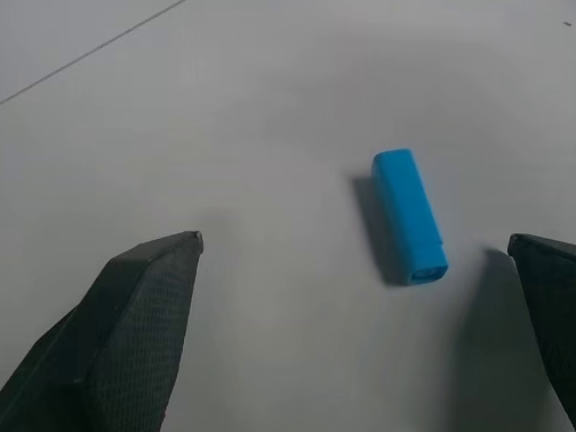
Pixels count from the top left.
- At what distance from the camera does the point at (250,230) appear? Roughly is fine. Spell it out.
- twelve centimetres
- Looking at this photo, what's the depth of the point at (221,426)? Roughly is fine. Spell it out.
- nine centimetres
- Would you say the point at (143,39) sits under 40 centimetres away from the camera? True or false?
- true
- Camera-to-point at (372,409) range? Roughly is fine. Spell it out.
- nine centimetres
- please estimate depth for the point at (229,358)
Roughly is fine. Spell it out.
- ten centimetres
